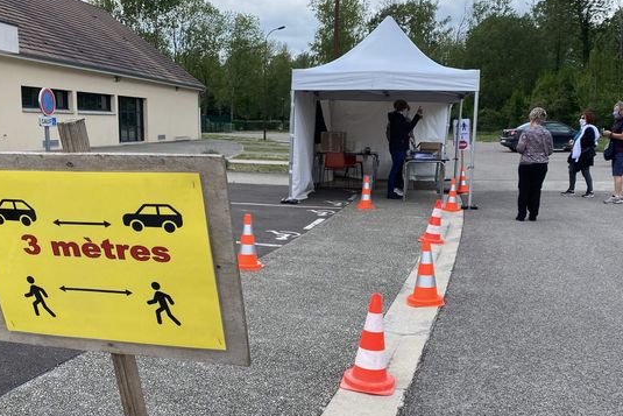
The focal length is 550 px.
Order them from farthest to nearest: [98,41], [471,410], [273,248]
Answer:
[98,41], [273,248], [471,410]

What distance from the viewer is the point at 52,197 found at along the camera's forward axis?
6.18 feet

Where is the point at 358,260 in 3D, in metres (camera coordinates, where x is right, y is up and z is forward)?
(0.54, -0.61, 6.44)

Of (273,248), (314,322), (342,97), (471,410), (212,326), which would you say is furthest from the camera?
(342,97)

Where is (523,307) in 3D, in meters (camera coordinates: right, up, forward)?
(1.83, -0.86, 4.83)

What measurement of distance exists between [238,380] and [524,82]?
60.4m

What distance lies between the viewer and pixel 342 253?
6776 millimetres

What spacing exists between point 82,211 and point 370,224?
713 centimetres

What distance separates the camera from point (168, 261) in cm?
185

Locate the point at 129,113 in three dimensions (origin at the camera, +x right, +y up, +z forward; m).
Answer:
(-9.19, 4.77, 27.70)

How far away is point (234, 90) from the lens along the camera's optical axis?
5565cm

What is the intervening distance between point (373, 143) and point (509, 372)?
11497 millimetres

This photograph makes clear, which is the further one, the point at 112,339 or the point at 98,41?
the point at 98,41

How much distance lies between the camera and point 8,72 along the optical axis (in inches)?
731

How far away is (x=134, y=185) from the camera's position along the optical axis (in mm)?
1799

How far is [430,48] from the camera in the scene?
1957 inches

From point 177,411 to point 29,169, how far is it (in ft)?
5.52

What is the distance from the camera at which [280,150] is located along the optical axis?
27.1 m

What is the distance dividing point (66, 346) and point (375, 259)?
15.7ft

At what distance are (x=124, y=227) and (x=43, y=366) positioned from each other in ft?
7.20

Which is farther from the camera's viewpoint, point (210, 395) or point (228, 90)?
point (228, 90)

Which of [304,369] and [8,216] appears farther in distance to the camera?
[304,369]

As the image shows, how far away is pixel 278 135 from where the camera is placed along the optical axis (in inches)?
2048
